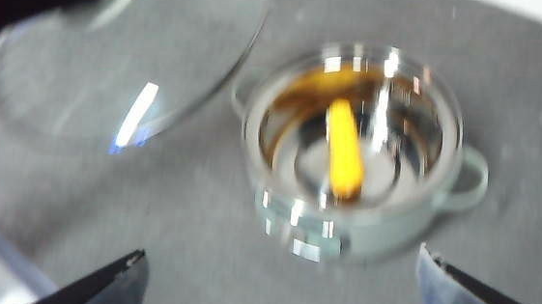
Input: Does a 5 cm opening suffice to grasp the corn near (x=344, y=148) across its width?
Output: yes
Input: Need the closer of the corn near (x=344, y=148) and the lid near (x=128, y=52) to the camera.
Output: the corn
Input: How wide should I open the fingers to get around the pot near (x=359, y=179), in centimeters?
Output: 23.7 cm
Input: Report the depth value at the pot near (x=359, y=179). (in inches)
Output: 20.7 in
